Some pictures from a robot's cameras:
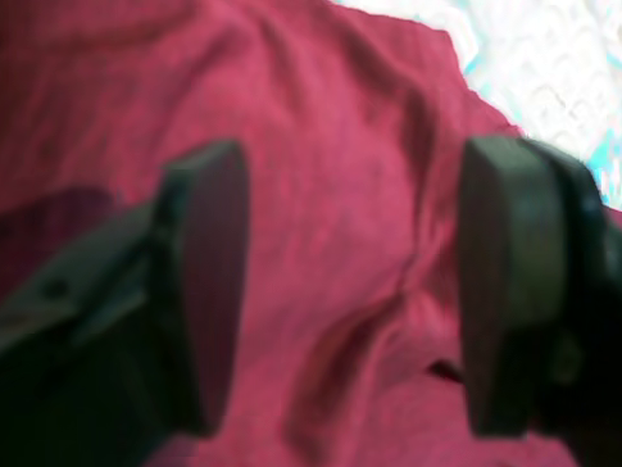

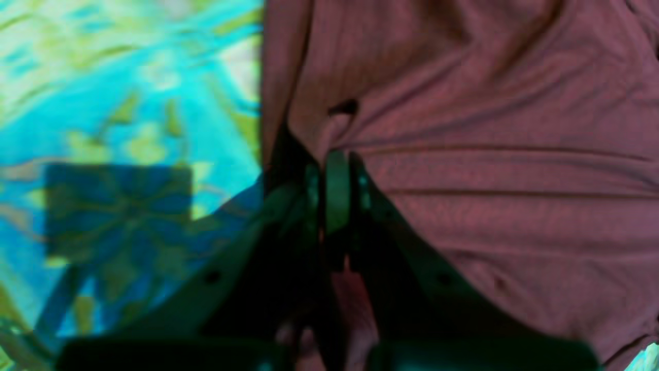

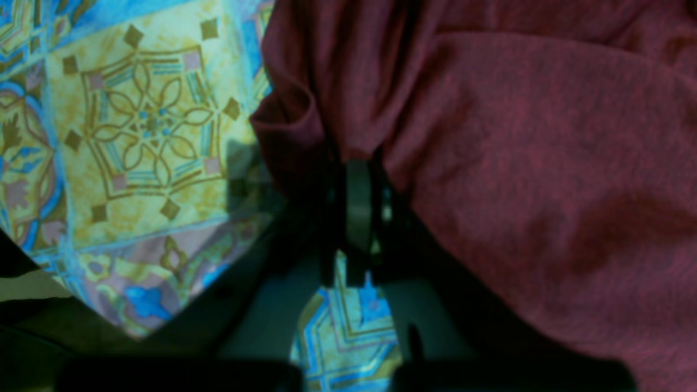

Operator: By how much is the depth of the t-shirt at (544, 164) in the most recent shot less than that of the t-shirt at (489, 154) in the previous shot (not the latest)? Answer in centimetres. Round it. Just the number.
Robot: 2
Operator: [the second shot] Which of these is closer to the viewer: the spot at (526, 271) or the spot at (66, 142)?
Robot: spot at (66, 142)
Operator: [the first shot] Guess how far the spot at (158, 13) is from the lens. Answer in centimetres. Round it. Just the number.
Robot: 17
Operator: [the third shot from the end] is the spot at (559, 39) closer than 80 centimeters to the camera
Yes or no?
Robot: yes
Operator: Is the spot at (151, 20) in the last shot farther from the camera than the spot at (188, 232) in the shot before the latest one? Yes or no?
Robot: yes
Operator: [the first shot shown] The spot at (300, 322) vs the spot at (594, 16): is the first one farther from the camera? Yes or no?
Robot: no
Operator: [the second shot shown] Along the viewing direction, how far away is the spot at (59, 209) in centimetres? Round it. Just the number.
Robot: 10
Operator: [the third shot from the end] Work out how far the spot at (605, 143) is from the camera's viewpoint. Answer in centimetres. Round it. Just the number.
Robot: 39
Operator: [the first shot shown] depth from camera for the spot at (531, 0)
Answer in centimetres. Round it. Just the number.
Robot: 34
